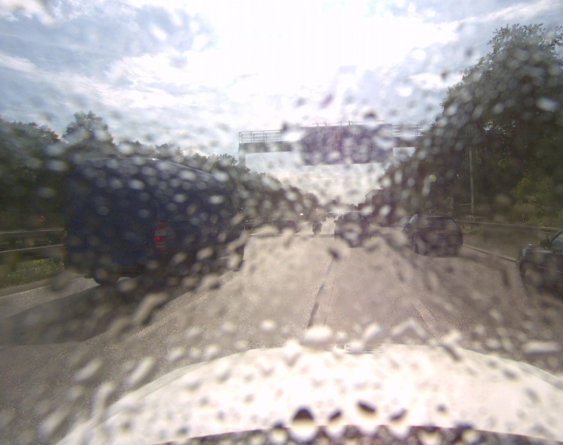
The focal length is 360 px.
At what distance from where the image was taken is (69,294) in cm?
784

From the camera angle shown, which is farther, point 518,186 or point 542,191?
point 518,186

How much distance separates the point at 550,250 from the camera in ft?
17.2

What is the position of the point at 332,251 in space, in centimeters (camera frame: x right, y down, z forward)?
(210, 111, 1404)

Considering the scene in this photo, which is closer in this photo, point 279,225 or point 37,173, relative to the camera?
point 279,225

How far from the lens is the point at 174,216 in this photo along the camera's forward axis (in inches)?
306

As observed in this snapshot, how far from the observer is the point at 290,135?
3213 centimetres

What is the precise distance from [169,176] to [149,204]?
952mm

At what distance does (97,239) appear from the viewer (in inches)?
285

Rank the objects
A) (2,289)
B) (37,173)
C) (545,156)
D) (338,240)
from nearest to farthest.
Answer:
(2,289), (338,240), (545,156), (37,173)

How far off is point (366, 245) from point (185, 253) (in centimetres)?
954

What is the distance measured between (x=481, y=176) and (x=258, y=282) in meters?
33.8

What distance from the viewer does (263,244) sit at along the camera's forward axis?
17907mm

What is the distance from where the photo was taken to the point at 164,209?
752 centimetres

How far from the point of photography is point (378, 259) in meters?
11.0

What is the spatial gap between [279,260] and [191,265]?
3.96 metres

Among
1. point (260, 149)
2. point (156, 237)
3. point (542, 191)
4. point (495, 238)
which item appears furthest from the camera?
point (260, 149)

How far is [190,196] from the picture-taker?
8.66 meters

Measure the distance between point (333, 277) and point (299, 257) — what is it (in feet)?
13.3

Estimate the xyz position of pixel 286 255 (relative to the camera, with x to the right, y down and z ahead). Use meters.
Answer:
(0.30, 1.17, 13.26)

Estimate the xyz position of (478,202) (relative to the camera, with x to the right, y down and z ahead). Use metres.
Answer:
(16.87, -1.65, 28.10)

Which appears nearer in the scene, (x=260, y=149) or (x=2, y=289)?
(x=2, y=289)

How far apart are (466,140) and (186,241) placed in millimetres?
27882
